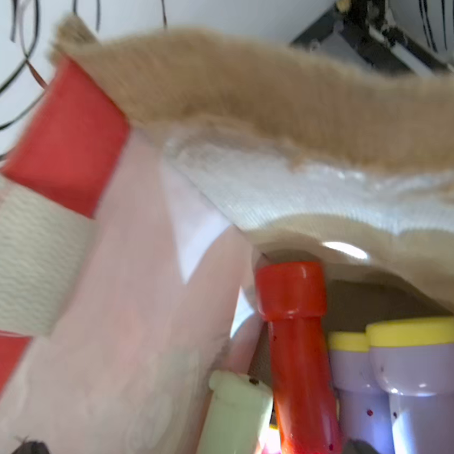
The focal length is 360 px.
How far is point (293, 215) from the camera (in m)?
0.158
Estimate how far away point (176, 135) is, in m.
0.108
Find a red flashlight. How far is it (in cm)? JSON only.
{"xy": [290, 284], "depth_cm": 22.9}
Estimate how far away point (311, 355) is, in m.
0.222
